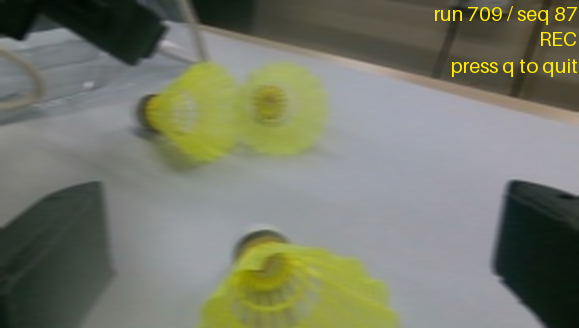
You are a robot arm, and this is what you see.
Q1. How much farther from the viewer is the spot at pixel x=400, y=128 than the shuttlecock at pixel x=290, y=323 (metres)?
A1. 0.176 m

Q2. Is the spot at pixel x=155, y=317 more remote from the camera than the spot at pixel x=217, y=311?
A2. Yes

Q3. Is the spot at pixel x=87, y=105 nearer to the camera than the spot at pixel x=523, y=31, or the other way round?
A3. The spot at pixel x=87, y=105

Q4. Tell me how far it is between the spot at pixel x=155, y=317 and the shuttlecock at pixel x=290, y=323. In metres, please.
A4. 0.055 m

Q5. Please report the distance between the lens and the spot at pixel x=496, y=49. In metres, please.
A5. 1.336 m

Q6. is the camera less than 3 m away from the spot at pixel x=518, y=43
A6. Yes

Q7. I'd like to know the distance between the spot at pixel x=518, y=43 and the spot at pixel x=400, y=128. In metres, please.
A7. 1.171 m

